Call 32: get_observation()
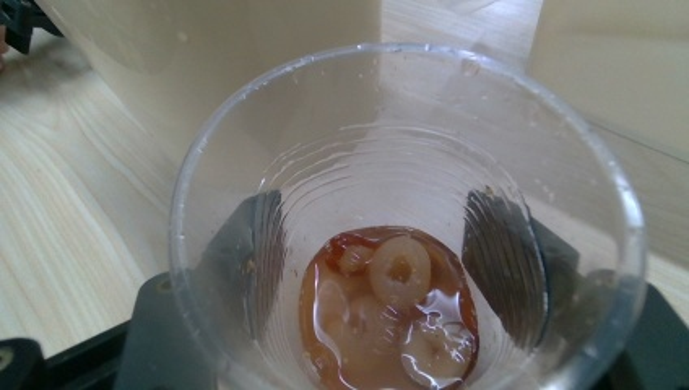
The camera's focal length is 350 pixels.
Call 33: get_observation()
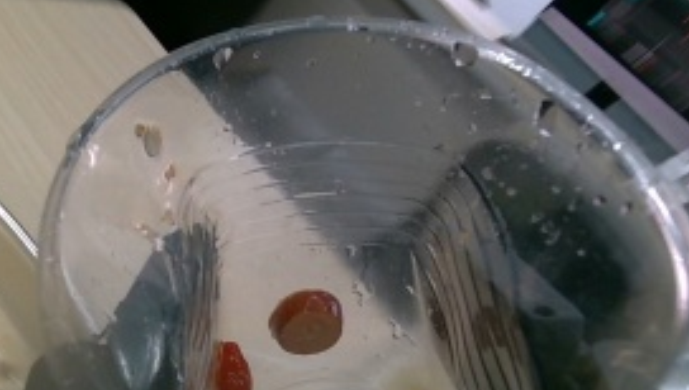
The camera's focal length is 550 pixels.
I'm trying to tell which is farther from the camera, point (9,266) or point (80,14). As for point (9,266) and point (80,14), the farther away is point (80,14).
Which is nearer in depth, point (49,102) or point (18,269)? Point (49,102) and point (18,269) differ in depth, and the closer of them is point (18,269).
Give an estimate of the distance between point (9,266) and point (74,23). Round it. Straight-line distance, point (9,266) to point (74,23): 41 centimeters.
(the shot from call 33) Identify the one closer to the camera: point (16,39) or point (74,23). Of the two, point (16,39) and point (74,23), the one nearest the camera is point (16,39).
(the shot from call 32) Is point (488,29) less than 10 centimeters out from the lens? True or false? False
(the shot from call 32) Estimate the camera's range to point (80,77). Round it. Measured from the camera, point (80,77) is 28 centimeters away.
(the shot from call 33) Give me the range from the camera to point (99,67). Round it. From where the picture was taken, point (99,67) is about 51 centimeters away.
